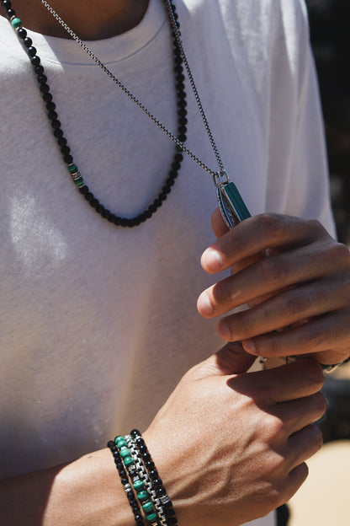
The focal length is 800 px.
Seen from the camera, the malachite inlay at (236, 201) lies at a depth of 47 cm.
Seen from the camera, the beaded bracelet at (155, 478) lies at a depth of 46 cm.
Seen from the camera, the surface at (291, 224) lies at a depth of 46 cm.
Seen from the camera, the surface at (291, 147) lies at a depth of 63 cm.
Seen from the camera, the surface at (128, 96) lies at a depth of 51 cm.
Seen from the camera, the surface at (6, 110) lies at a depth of 46 cm.
